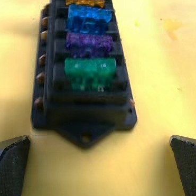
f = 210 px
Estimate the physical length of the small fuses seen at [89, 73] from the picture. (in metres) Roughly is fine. 0.02 metres.
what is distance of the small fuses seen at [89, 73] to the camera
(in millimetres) 88 millimetres.
